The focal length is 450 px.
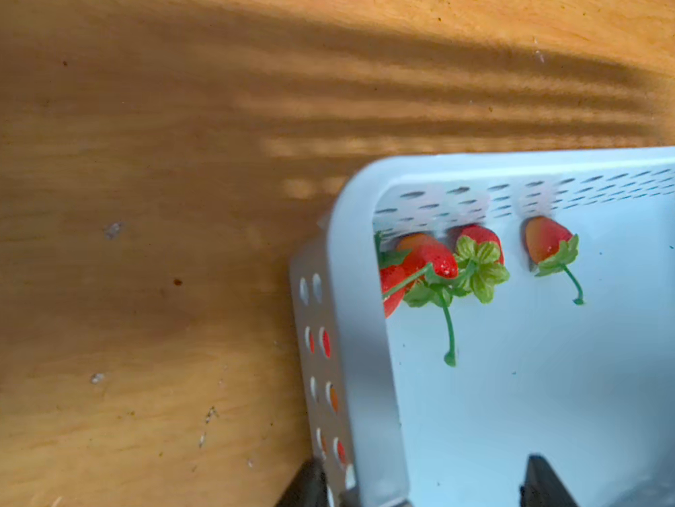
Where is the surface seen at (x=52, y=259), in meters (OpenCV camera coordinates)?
(-0.082, 0.001, 0.150)

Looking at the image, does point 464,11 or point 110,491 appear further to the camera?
point 464,11

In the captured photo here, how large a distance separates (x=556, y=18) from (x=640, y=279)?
16.1 cm

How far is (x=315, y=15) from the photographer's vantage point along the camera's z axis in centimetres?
19.3

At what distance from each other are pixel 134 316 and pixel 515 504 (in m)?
0.17

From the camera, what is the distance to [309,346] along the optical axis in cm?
16.0

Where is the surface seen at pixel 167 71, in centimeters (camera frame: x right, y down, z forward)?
(-5.9, -6.1, 16.8)

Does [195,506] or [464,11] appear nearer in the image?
[195,506]

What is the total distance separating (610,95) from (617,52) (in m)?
0.04

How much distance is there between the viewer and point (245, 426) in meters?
0.16

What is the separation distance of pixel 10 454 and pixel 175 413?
40mm

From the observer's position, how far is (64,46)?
0.16 m

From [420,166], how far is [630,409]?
21.8cm

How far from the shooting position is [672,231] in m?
0.27

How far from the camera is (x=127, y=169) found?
15.9cm

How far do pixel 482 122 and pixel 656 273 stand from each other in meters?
0.15

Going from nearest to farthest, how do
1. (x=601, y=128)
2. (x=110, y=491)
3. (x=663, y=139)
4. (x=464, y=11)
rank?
(x=110, y=491)
(x=464, y=11)
(x=601, y=128)
(x=663, y=139)

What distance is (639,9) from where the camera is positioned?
0.30 meters

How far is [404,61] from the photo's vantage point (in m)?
0.21

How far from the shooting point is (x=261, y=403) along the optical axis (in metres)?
0.17

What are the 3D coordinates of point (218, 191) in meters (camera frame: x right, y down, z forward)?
(-0.041, -0.021, 0.169)

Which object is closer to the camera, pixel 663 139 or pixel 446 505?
pixel 446 505

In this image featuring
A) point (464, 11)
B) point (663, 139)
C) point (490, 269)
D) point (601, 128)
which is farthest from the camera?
point (663, 139)
